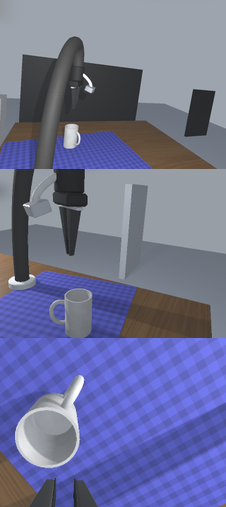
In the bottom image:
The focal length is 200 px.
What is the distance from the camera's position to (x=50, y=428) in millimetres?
285

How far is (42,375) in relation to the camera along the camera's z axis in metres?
0.267

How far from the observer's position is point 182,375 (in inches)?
12.22

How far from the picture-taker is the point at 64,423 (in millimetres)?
288
